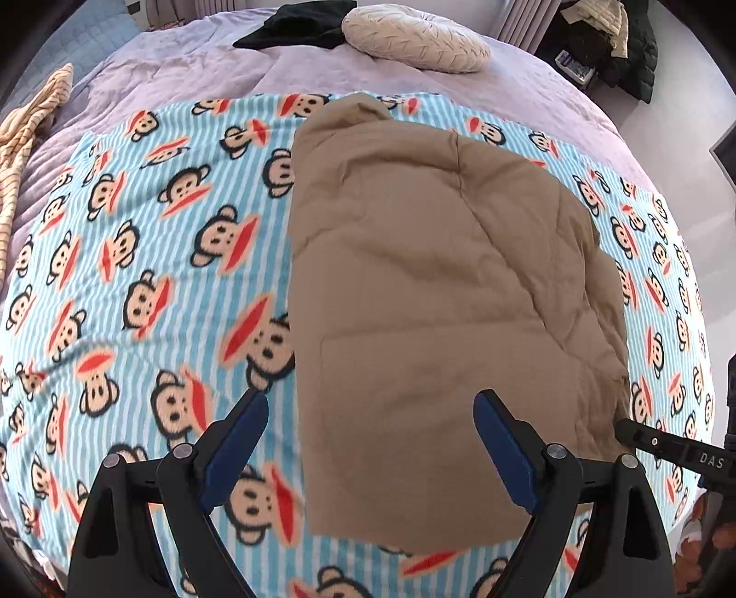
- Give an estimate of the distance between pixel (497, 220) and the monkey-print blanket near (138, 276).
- around 33.6 centimeters
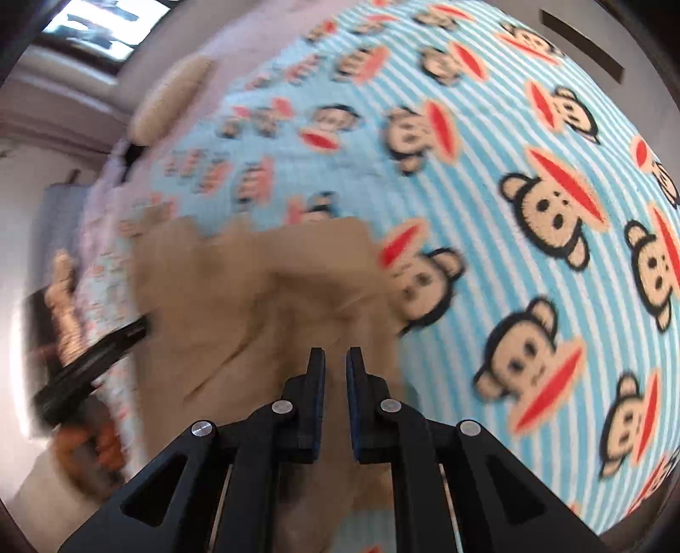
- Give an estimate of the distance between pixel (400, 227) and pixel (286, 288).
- around 9.9 centimeters
